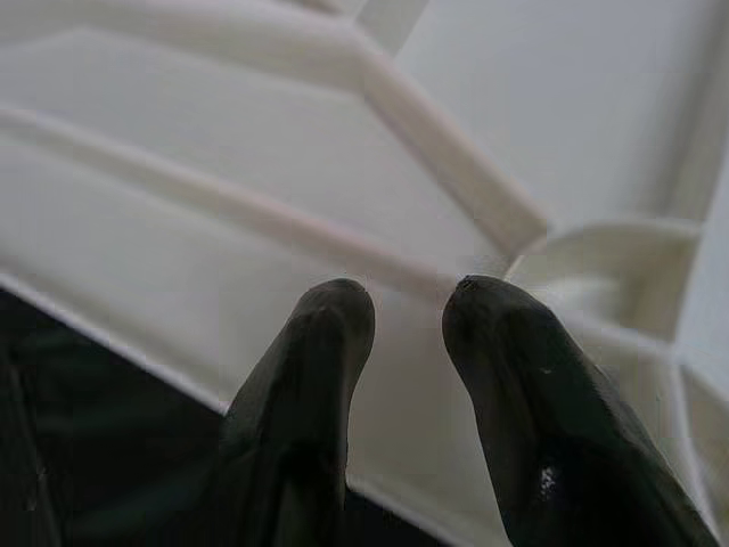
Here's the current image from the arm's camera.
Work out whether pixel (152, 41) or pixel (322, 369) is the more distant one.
Pixel (152, 41).
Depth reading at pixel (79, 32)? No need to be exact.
18 cm.
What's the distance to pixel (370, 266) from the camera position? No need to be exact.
12 cm.
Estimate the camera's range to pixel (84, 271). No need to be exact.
13 cm.
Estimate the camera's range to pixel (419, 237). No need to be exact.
12 cm.
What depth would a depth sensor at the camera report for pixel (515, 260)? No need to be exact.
12 cm.
